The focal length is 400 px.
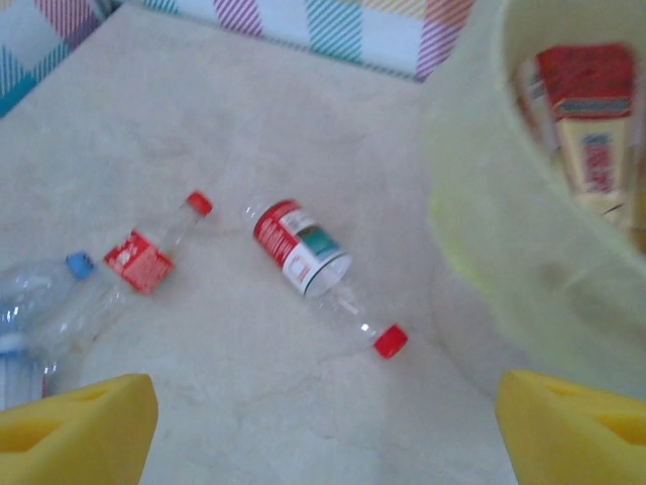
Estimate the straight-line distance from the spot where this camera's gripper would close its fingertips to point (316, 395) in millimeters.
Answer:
321

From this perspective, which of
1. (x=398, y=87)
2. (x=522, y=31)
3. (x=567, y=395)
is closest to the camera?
(x=567, y=395)

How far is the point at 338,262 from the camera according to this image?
40.2 centimetres

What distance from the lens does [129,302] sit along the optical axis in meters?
0.456

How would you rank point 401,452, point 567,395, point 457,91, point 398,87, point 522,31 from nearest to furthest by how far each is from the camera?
1. point 567,395
2. point 457,91
3. point 522,31
4. point 401,452
5. point 398,87

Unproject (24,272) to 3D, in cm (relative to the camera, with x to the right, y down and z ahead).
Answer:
(-31.8, 3.1, 42.5)

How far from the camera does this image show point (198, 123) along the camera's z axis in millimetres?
569

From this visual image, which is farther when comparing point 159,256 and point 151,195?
point 151,195

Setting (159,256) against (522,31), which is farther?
(159,256)

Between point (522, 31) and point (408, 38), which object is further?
point (408, 38)

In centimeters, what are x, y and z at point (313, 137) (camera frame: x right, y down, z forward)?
(-0.7, -14.3, 53.7)

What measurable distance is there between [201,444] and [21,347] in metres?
0.212

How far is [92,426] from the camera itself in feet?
0.228

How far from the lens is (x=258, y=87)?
59.0 cm

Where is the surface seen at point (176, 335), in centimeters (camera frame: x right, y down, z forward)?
(-15.6, 10.1, 43.3)

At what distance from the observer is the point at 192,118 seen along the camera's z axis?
0.575 meters

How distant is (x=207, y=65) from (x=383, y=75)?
10.89 inches

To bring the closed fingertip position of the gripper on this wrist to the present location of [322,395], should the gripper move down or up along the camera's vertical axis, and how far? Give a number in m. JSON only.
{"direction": "down", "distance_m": 0.115}

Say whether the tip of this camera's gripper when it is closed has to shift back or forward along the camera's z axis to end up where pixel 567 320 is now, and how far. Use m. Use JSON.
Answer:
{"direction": "forward", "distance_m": 0.061}

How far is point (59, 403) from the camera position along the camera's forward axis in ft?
0.245

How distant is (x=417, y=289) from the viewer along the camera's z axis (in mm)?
431

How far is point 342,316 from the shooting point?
0.425m

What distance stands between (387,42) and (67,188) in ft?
1.601

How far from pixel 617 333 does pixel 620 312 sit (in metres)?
0.013

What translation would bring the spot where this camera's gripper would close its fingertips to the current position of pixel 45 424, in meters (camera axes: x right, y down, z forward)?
(-0.050, -0.003, -0.023)

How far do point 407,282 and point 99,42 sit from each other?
65.9cm

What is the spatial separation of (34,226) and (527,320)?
1.902 feet
